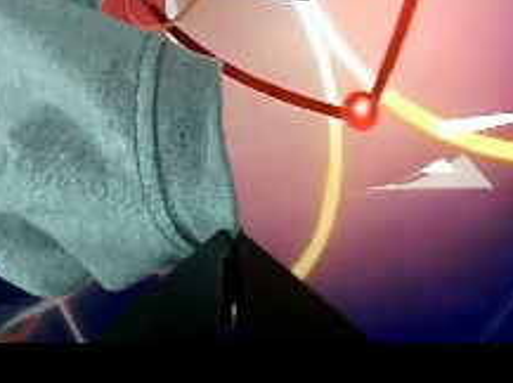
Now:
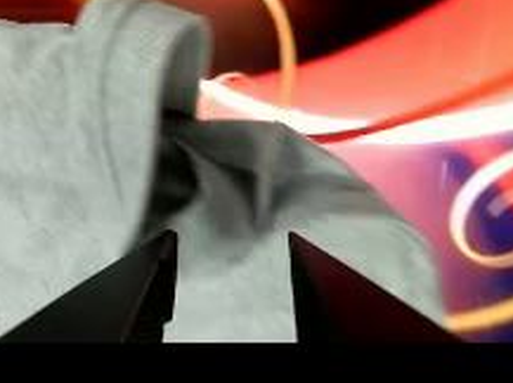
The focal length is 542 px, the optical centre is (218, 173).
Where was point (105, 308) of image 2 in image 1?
on the gripper
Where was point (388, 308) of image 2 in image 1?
on the gripper
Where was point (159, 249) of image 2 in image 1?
on the gripper
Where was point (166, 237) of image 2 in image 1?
on the gripper
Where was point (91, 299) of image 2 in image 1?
on the gripper
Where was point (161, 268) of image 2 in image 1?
on the gripper
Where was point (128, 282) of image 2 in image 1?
on the gripper
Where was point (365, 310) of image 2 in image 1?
on the gripper
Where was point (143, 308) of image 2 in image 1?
on the gripper
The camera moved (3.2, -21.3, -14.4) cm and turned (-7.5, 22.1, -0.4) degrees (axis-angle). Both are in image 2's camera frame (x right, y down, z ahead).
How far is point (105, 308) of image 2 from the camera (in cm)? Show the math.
Match in image 1: it moves with the camera, so can't triangulate
Estimated depth ≈ 11.1 cm
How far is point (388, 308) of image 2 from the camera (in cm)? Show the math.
Match in image 1: it moves with the camera, so can't triangulate
Estimated depth ≈ 11.0 cm
